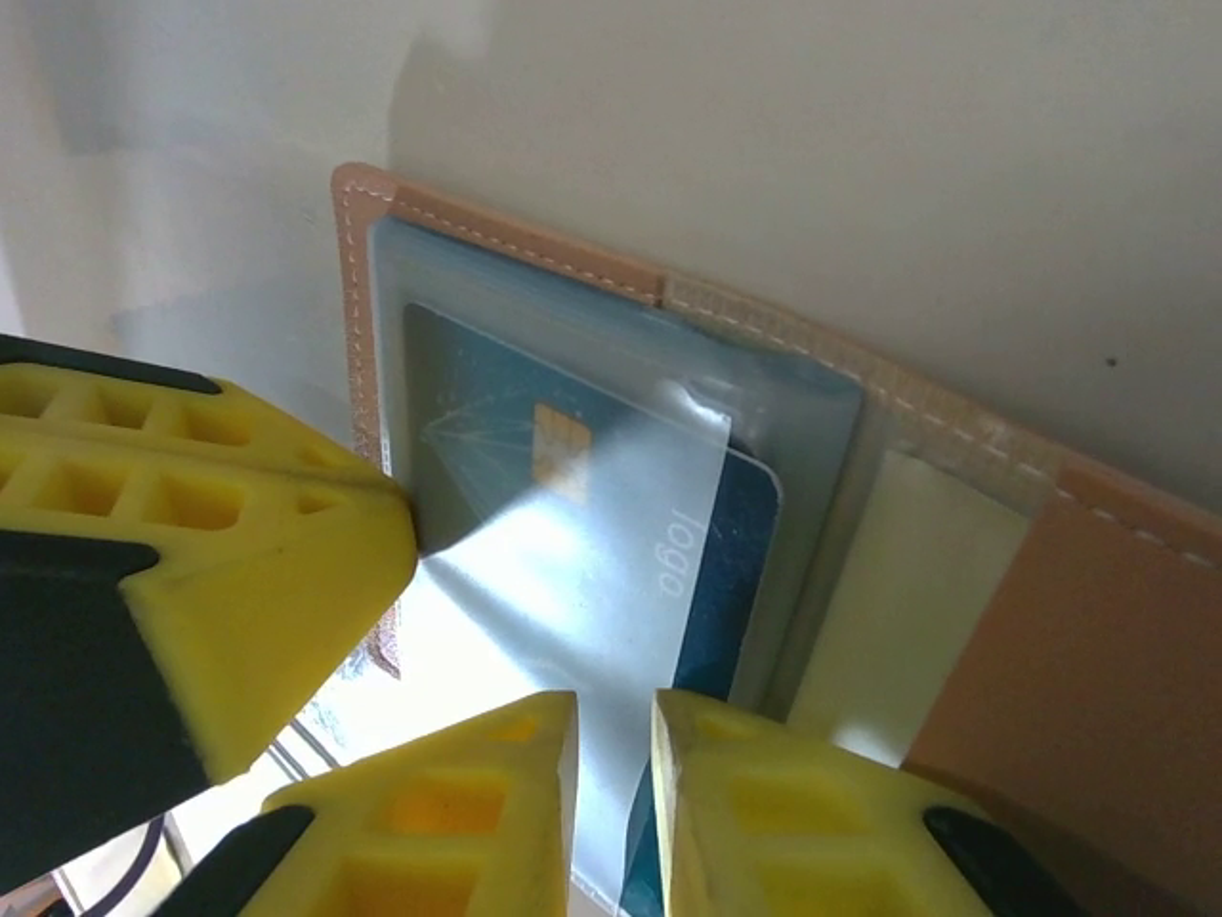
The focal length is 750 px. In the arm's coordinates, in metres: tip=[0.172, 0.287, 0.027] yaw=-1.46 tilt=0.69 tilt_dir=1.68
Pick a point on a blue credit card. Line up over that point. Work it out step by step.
Blue credit card: at (573, 497)
Going straight down, the gripper lands at: (643, 703)
Error right in the picture ≈ -0.012 m
Error up in the picture ≈ 0.027 m
Picture right, in the arm's axes = (cos(yaw), sin(yaw)) = (cos(-1.46), sin(-1.46)) = (0.111, -0.994)
Picture up, in the arm's axes = (-sin(yaw), cos(yaw)) = (0.994, 0.111)
Move = error right × picture right + error up × picture up = -0.012 × (0.111, -0.994) + 0.027 × (0.994, 0.111) = (0.026, 0.015) m
Target = tip + move = (0.172, 0.287) + (0.026, 0.015) = (0.198, 0.302) m
Length of the move = √(0.026² + 0.015²) = 0.030 m
Lined up already (within 0.02 m)? 0.030 ≥ 0.02, so no
